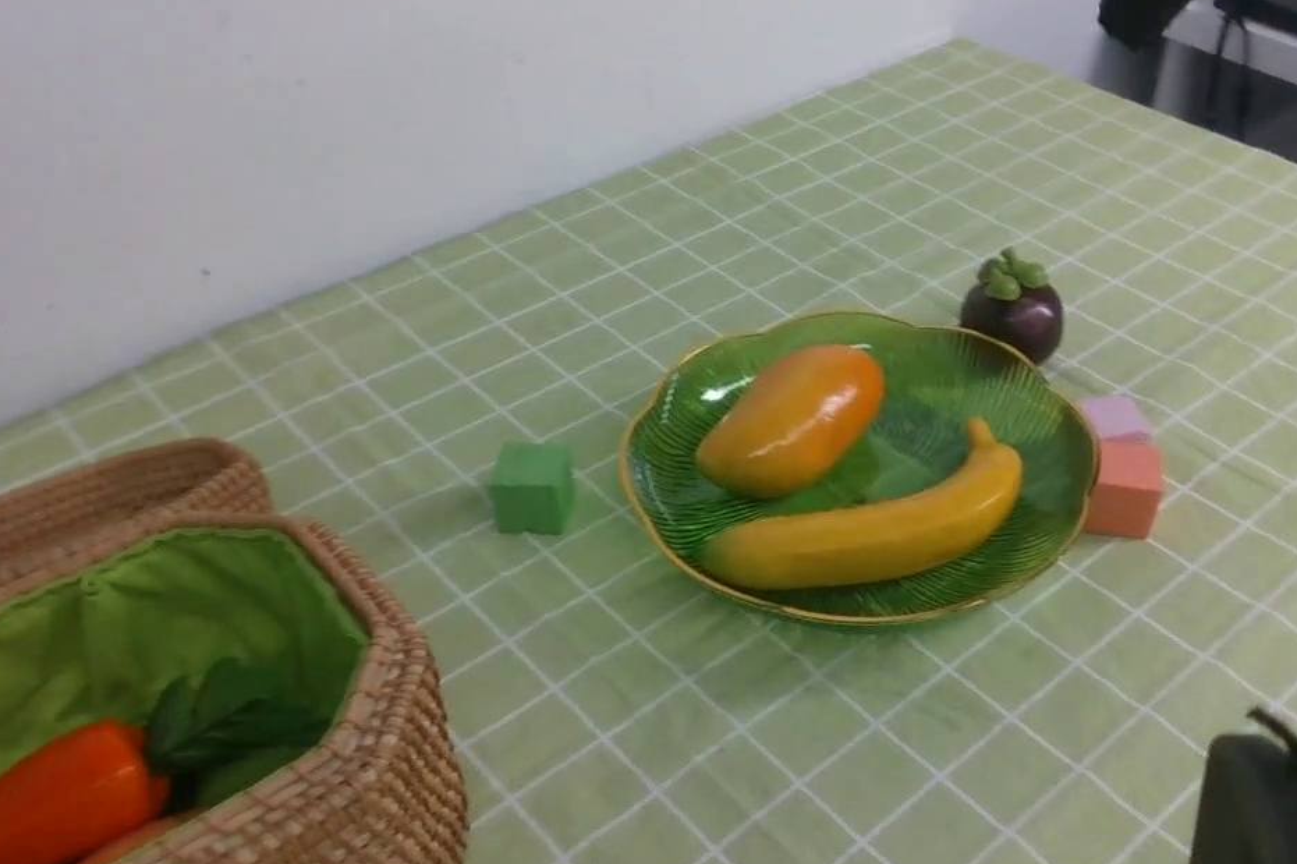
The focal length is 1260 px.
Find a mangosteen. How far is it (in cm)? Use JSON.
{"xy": [1009, 312], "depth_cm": 73.1}
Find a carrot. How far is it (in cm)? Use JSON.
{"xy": [81, 790], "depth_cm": 45.7}
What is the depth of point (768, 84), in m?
1.029
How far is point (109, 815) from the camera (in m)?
0.462
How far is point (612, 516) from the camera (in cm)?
69.4
